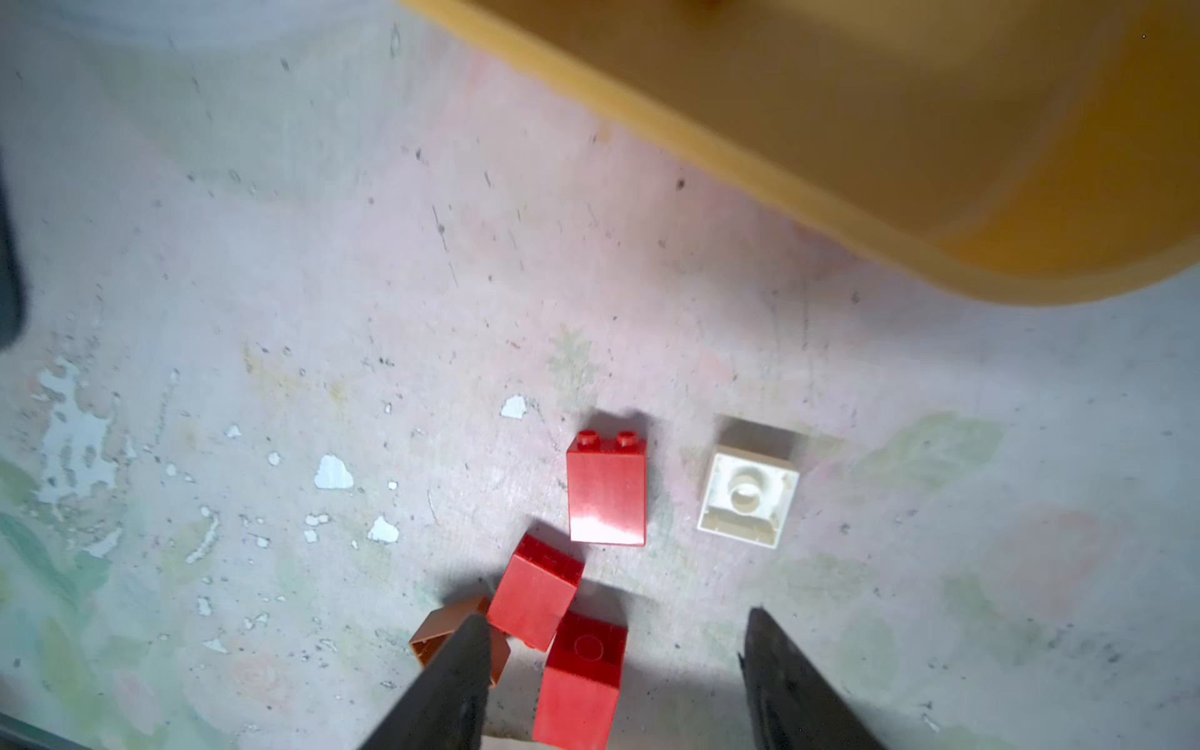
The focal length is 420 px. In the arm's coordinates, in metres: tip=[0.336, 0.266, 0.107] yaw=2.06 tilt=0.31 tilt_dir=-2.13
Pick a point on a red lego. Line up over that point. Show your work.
Red lego: at (606, 464)
Spot straight below the gripper: (636, 481)
Gap right in the picture ≈ -0.012 m
Gap up in the picture ≈ 0.007 m
Picture right, in the arm's axes = (cos(yaw), sin(yaw)) = (cos(2.06), sin(2.06)) = (-0.470, 0.883)
Picture up, in the arm's axes = (-sin(yaw), cos(yaw)) = (-0.883, -0.470)
Move = gap right · picture right + gap up · picture up = -0.012 · (-0.470, 0.883) + 0.007 · (-0.883, -0.470) = (-0.001, -0.014) m
Goal = tip + move = (0.336, 0.266) + (-0.001, -0.014) = (0.335, 0.252) m
Length of the move = √((-0.001)² + (-0.014)²) = 0.014 m
Already lined up (within 0.02 m)? 0.014 < 0.02, so yes
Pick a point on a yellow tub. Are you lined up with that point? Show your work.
Yellow tub: at (981, 136)
Spot straight below the gripper: (636, 481)
Gap right in the picture ≈ 0.111 m
Gap up in the picture ≈ 0.119 m
Picture right, in the arm's axes = (cos(yaw), sin(yaw)) = (cos(2.06), sin(2.06)) = (-0.470, 0.883)
Picture up, in the arm's axes = (-sin(yaw), cos(yaw)) = (-0.883, -0.470)
Move = gap right · picture right + gap up · picture up = 0.111 · (-0.470, 0.883) + 0.119 · (-0.883, -0.470) = (-0.157, 0.042) m
Goal = tip + move = (0.336, 0.266) + (-0.157, 0.042) = (0.179, 0.308) m
Length of the move = √((-0.157)² + 0.042²) = 0.163 m
Lined up (within 0.02 m)? 0.163 ≥ 0.02, so no
